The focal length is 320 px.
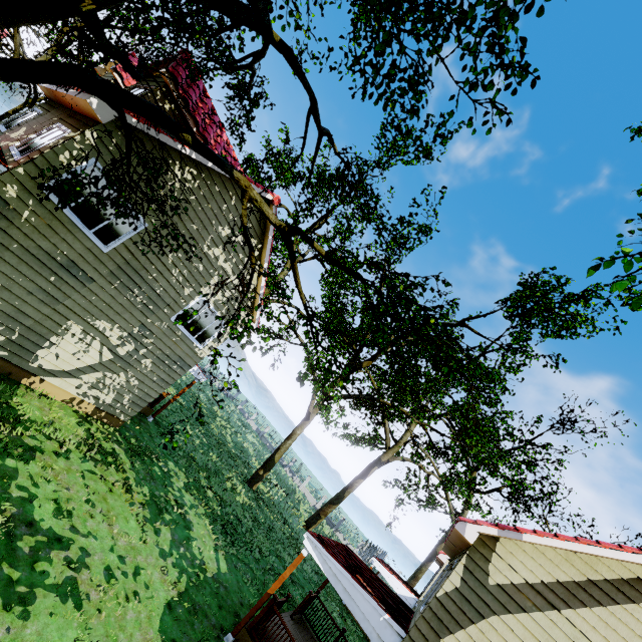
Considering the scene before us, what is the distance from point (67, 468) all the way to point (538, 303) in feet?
62.8

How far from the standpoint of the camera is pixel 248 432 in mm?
41438

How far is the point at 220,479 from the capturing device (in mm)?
17688

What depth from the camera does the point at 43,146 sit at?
752 cm

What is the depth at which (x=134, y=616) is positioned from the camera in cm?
653

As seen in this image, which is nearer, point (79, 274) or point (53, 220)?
point (53, 220)

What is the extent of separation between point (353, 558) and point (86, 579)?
8.75 metres

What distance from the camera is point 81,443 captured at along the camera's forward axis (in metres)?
9.41

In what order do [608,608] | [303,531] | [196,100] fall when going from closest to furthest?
[608,608] < [196,100] < [303,531]

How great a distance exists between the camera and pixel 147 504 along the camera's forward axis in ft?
32.8

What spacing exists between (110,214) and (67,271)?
2.25 meters

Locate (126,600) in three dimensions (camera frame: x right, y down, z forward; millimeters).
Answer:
(-4027, 5796, 6660)

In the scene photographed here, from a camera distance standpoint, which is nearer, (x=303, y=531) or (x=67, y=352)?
(x=67, y=352)

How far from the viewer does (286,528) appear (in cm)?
2184

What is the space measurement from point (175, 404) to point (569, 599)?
21244 mm

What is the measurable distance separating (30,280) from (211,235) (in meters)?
4.88

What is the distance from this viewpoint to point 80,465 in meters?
8.63

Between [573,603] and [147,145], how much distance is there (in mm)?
14853

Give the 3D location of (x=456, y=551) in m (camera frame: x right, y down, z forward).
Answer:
(4.67, 7.91, 11.03)

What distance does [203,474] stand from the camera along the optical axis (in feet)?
52.3

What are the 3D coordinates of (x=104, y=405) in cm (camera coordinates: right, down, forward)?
(-755, 296, 1121)

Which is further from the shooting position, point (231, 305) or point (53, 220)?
point (231, 305)

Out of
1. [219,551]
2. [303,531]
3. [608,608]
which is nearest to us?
[608,608]
